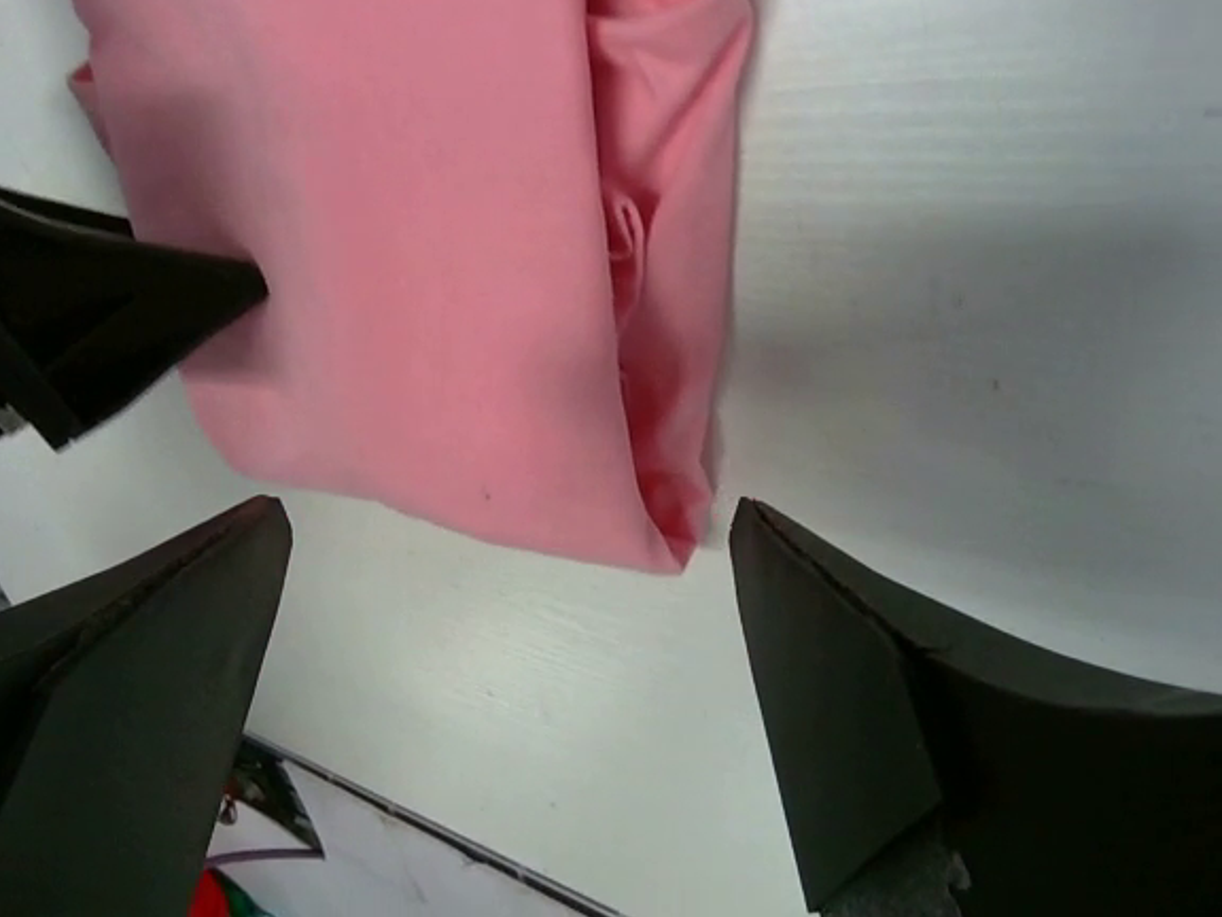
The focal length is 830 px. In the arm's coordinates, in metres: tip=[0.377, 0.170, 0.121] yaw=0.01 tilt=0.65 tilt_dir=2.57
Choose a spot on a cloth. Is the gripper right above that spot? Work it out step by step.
Cloth: at (450, 113)
Where the gripper would land: (732, 315)
Error right in the image ≈ -0.076 m
Error up in the image ≈ 0.048 m
Image right, in the arm's axes = (cos(yaw), sin(yaw)) = (cos(0.01), sin(0.01)) = (1.000, 0.010)
Image up, in the arm's axes = (-sin(yaw), cos(yaw)) = (-0.010, 1.000)
Move = error right * image right + error up * image up = -0.076 * (1.000, 0.010) + 0.048 * (-0.010, 1.000) = (-0.076, 0.047) m
New position = tip + move = (0.377, 0.170) + (-0.076, 0.047) = (0.301, 0.217) m
Distance to move = sqrt((-0.076)^2 + 0.047^2) = 0.089 m
Lined up (within 0.02 m)? 0.089 >= 0.02, so no
